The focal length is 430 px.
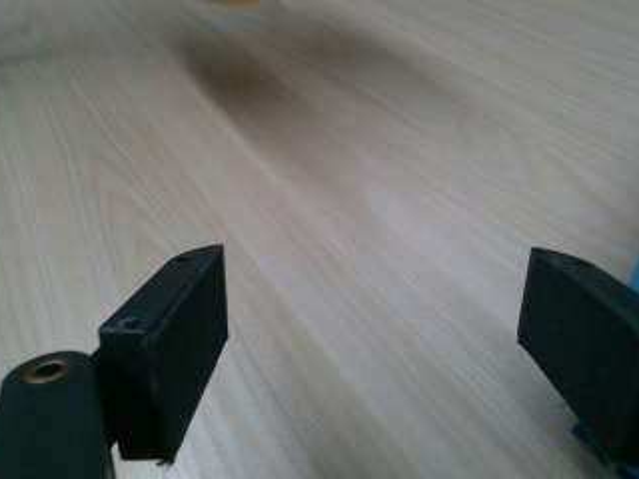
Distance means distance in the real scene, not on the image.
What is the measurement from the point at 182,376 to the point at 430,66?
0.26 meters

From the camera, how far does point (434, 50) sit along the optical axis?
0.29 metres

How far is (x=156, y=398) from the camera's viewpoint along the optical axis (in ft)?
0.22

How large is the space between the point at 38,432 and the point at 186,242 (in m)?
0.15

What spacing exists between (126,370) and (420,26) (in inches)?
12.73

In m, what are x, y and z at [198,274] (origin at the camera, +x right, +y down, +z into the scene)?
(-0.023, 0.007, 0.085)

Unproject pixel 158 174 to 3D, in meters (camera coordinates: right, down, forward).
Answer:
(-0.085, -0.034, 0.231)

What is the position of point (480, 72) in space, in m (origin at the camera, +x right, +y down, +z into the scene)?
(0.100, -0.104, 0.267)

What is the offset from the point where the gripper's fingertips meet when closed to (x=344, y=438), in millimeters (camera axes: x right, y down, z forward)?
(-4, 55, 25)

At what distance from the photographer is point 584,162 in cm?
20.7

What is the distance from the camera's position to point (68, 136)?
263mm

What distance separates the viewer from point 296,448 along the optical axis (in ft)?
0.45

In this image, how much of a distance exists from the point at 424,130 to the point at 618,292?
174 mm

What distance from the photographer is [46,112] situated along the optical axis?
283mm

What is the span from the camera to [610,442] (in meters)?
0.07

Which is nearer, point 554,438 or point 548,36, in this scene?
point 554,438

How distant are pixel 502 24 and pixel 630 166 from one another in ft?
0.52

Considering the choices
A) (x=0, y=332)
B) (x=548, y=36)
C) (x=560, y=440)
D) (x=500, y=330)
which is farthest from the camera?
(x=548, y=36)

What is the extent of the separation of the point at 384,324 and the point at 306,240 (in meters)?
0.05

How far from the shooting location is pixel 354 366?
0.499ft

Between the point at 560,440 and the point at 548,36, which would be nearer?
the point at 560,440

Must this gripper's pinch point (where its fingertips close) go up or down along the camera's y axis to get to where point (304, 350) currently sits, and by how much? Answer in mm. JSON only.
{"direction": "down", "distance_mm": 32}

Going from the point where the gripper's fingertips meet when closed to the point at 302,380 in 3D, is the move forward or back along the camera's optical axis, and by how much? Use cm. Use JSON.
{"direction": "forward", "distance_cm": 3.9}

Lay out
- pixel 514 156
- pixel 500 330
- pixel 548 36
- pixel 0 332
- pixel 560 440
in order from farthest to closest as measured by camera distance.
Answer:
pixel 548 36 > pixel 514 156 > pixel 0 332 > pixel 500 330 > pixel 560 440

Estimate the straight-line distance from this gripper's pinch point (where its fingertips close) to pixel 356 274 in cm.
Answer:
6.6

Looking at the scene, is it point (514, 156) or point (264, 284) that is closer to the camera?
point (264, 284)

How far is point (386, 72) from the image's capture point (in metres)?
0.28
